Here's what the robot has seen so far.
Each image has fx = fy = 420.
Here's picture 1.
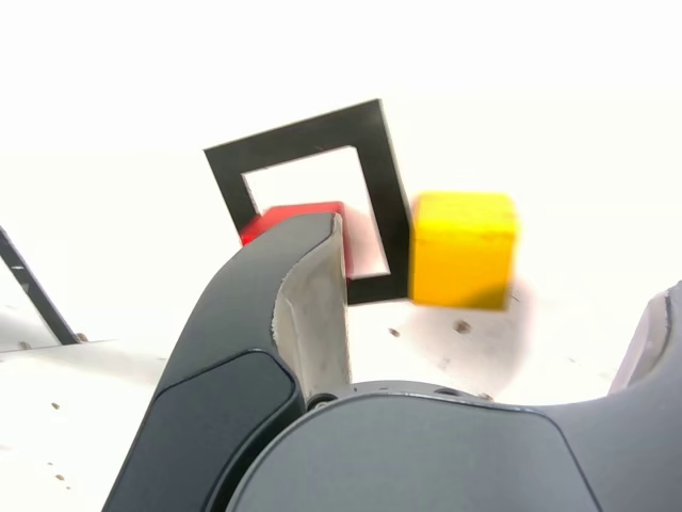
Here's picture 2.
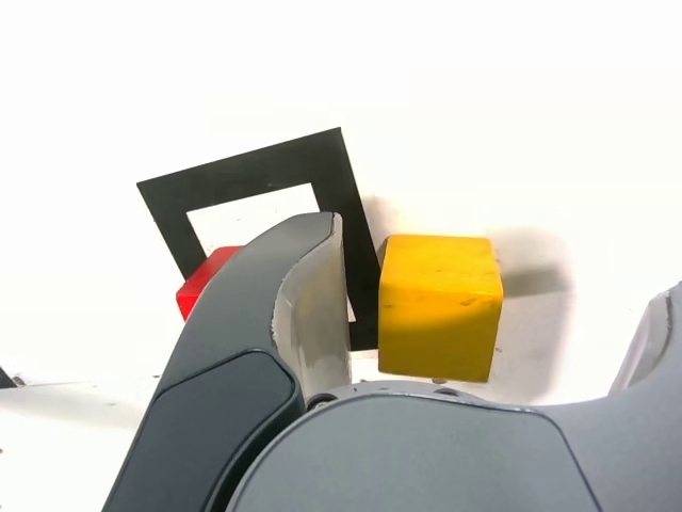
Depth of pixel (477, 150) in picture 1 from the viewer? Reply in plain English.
Close to 18.6cm.

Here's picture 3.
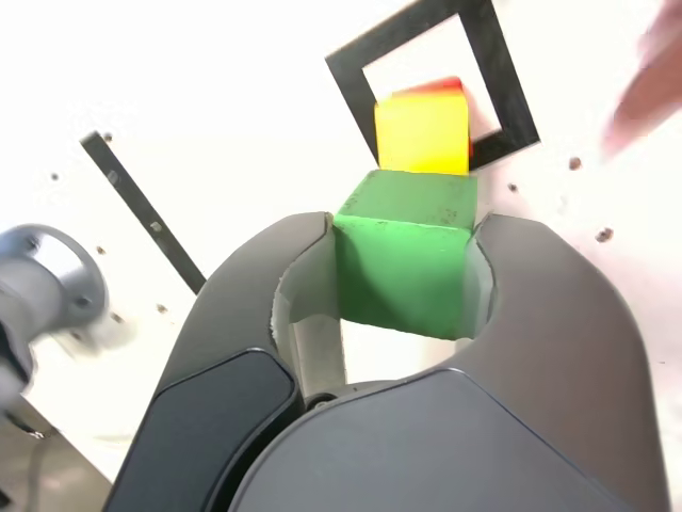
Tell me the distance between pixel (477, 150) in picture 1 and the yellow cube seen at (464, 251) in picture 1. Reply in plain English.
About 5.1cm, straight-line.

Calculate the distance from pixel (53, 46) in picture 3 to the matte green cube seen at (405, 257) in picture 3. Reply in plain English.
Just about 30.5cm.

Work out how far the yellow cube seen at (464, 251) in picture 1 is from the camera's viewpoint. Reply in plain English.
Maybe 16.5cm.

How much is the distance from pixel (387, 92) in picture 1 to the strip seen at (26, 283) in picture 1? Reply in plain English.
Approximately 28.6cm.

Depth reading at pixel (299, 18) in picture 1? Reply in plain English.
Around 17.9cm.

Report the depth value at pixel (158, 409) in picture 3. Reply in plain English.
Its depth is about 6.8cm.

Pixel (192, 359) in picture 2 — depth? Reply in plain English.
About 7.6cm.

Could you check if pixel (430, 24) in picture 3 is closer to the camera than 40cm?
yes

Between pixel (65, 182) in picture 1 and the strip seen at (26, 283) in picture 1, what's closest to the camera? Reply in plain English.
Pixel (65, 182) in picture 1, I think.

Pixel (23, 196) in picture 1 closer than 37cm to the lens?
yes

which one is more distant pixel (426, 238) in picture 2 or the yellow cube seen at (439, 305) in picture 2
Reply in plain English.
Pixel (426, 238) in picture 2, it's more distant.

